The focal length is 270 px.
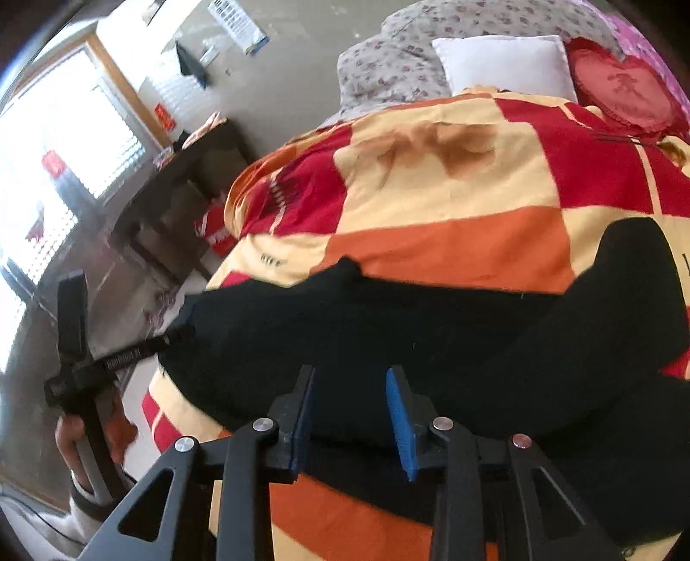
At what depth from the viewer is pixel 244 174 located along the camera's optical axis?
0.604 m

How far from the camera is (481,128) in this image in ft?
0.676

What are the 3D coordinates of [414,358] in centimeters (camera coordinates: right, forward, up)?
(4.4, 16.4, -3.3)

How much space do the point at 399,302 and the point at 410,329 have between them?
22 millimetres

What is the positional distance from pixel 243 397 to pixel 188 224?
2.243m

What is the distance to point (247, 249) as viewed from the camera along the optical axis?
0.398 meters

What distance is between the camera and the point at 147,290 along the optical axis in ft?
5.711

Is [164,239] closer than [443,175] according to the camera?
No

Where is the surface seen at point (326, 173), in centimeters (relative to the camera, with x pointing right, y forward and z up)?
(-2.8, 33.5, 18.3)

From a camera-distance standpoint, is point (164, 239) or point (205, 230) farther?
point (205, 230)

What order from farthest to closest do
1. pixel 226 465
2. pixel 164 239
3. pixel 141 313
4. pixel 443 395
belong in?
pixel 141 313 → pixel 164 239 → pixel 443 395 → pixel 226 465

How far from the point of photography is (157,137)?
57.12 inches

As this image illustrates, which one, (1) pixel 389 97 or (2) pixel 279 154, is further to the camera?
(1) pixel 389 97

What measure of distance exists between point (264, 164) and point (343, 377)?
1.964ft

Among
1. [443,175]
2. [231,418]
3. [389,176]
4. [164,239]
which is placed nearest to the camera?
[231,418]

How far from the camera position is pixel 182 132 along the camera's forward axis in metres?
1.470

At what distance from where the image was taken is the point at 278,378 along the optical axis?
195mm

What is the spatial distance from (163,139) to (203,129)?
29.63 inches

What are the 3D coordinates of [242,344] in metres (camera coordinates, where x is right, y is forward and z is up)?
(-0.096, 0.233, -0.035)

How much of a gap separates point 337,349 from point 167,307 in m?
2.120

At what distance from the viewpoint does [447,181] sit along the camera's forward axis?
0.804 feet

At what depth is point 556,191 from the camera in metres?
0.170
